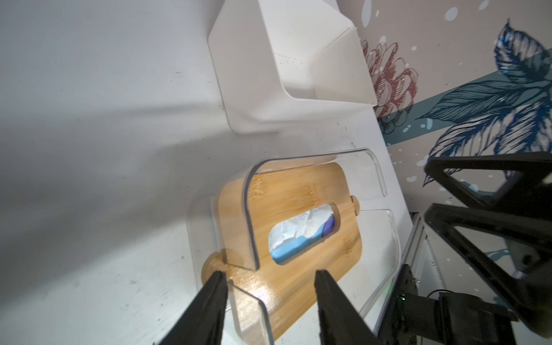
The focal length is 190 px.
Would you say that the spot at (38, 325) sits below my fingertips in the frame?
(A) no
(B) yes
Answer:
B
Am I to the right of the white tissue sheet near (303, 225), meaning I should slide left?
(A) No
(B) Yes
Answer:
A
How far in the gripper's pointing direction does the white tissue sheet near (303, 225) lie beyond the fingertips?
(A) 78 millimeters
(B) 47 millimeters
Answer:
A
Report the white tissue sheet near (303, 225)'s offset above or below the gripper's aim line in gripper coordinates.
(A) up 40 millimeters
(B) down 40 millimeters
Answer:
B
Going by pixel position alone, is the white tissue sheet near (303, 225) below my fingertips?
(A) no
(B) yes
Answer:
A
